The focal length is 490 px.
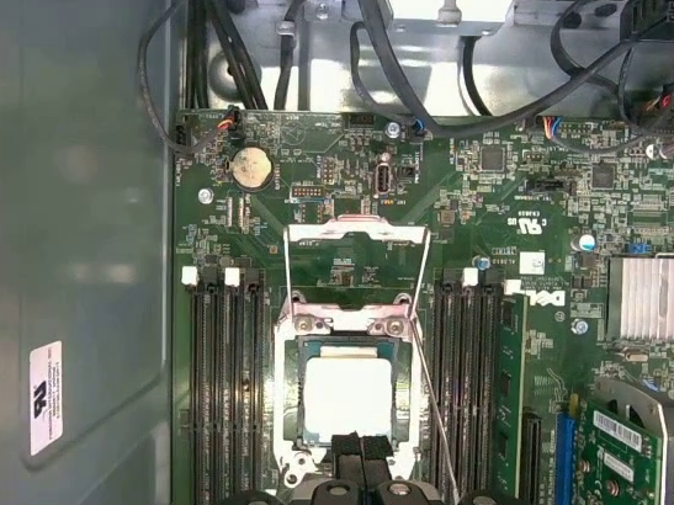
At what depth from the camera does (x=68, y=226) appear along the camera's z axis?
0.154m

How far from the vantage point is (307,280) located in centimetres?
25.3

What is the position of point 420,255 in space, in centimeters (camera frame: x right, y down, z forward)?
(4.4, 0.2, 25.8)

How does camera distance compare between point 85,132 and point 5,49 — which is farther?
point 85,132

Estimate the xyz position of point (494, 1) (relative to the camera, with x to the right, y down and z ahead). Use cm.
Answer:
(5.5, -8.7, 17.1)

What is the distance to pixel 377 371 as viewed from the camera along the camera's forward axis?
245mm

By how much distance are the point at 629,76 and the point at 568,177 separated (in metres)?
0.069

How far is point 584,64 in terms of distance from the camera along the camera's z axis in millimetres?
271

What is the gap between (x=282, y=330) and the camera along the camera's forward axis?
0.251 metres

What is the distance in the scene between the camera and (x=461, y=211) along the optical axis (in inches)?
10.03

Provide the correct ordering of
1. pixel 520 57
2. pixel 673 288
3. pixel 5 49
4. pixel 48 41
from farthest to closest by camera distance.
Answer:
pixel 520 57 > pixel 673 288 > pixel 48 41 > pixel 5 49

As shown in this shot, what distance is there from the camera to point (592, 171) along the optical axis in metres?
0.256

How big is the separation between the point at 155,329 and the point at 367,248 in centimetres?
11.3

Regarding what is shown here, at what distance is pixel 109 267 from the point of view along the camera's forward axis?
0.602 feet

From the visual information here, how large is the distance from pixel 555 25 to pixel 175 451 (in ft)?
0.959

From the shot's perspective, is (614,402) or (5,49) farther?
(614,402)

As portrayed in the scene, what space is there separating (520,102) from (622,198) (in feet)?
0.244

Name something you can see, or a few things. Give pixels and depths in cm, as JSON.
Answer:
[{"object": "green board", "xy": [493, 216], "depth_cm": 25.5}, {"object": "cpu", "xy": [345, 394], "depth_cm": 24.4}]
